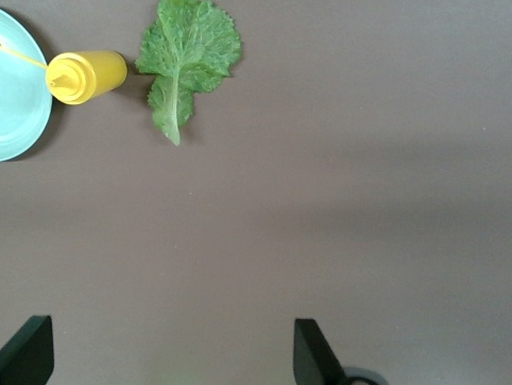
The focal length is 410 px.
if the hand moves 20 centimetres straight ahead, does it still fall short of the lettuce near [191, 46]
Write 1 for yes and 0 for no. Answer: 1
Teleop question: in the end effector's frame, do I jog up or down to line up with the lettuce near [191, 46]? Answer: up
